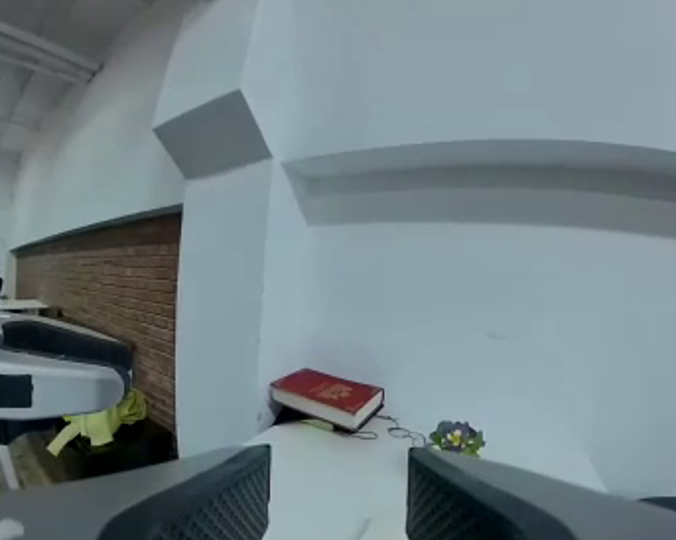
depth of the spot at (336, 403): 66.8 cm
Euclidean distance the spot at (546, 166) to the spot at (93, 351): 86.5 cm
the spot at (274, 135) depth: 77.5 cm
camera-to-spot at (144, 150) distance: 123.7 cm
